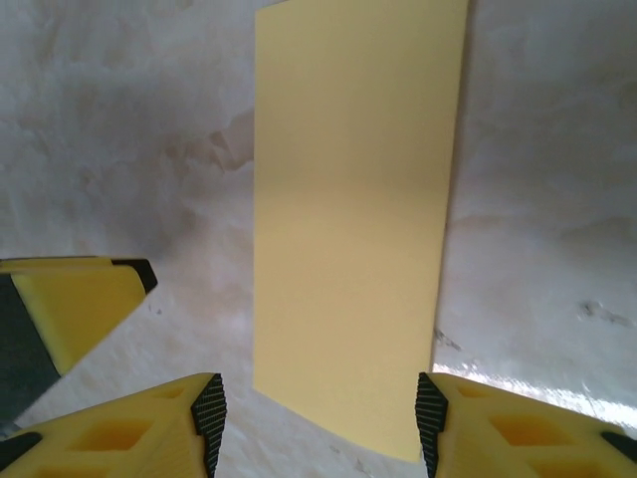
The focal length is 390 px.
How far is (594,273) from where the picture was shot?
12.5cm

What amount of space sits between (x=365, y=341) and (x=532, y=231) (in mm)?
82

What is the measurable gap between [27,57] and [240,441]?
313 mm

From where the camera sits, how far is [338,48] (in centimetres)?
15.8

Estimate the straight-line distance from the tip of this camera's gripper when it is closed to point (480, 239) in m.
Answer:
0.08

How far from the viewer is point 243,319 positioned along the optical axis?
0.21m

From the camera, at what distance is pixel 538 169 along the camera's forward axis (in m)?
0.13

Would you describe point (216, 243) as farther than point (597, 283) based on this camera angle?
Yes

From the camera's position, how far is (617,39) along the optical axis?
0.11m

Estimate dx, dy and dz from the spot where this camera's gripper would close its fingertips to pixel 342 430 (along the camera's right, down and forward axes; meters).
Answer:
(0.011, 0.055, 0.095)

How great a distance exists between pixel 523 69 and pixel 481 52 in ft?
0.05

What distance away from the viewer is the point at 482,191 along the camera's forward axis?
0.14 metres

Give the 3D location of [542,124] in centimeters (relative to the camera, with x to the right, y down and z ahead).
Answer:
(7.3, -3.8, 12.6)

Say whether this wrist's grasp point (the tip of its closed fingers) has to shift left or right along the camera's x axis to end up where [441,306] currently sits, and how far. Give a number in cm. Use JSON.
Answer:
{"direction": "right", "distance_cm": 4.7}

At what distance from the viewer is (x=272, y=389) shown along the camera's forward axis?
209mm

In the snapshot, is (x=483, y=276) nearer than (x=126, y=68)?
Yes

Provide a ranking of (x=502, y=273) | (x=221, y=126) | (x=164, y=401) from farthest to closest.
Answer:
(x=221, y=126)
(x=502, y=273)
(x=164, y=401)

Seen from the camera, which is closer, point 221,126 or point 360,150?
point 360,150

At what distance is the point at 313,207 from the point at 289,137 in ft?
0.11

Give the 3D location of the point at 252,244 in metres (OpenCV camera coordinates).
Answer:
(-0.034, 0.001, 0.200)

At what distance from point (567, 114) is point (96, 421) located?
148mm

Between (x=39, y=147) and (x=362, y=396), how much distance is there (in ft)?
0.99

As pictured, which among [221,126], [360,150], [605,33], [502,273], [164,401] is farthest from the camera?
[221,126]

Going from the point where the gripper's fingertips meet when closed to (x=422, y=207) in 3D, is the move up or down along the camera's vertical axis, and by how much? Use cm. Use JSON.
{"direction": "up", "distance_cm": 4.9}

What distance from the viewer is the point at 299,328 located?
192mm

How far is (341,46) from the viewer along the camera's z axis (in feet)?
0.52

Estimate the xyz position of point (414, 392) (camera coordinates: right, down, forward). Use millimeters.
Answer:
(41, 63, 165)
